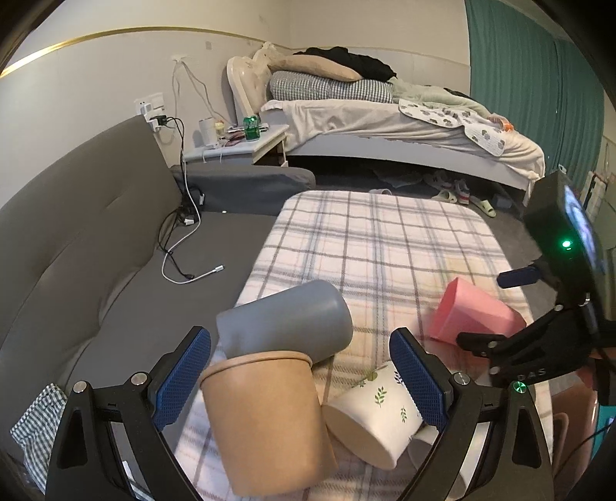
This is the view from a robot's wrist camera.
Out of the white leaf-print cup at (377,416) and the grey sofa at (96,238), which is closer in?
The white leaf-print cup
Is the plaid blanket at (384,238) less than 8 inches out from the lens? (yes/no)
No
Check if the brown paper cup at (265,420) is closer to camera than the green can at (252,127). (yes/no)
Yes
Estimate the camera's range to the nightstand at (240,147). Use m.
0.913 meters
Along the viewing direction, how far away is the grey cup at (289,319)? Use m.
0.175 meters
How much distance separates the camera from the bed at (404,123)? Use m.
1.085 meters
